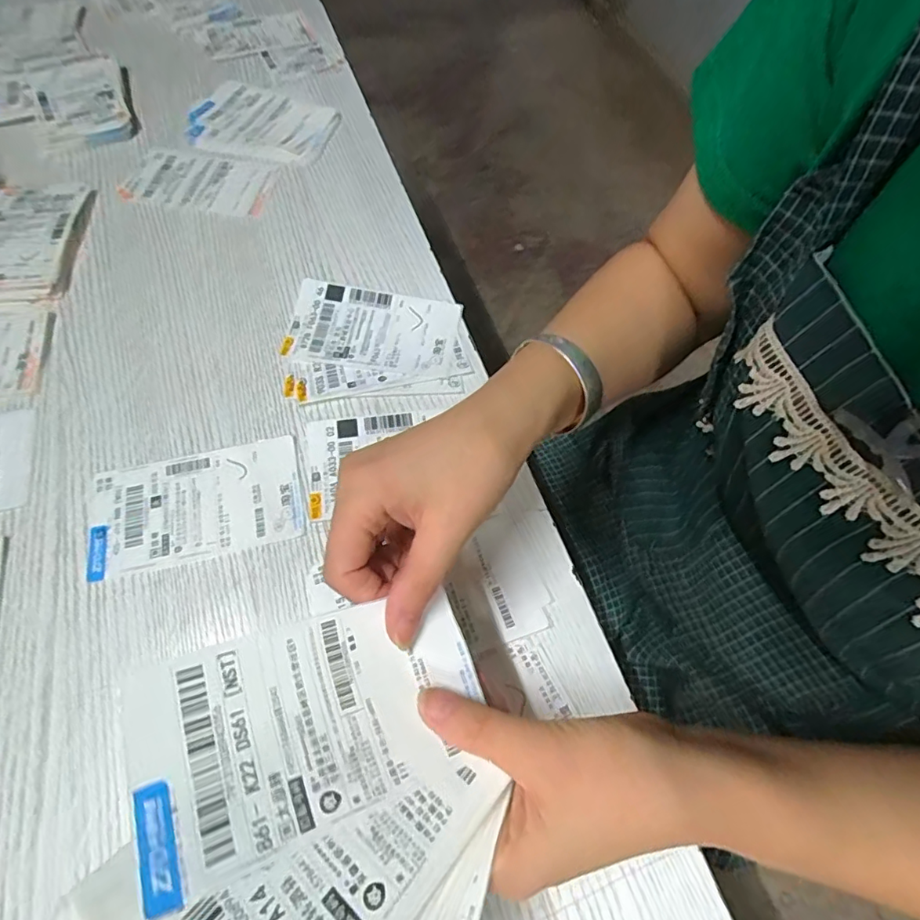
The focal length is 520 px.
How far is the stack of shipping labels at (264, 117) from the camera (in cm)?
52.4
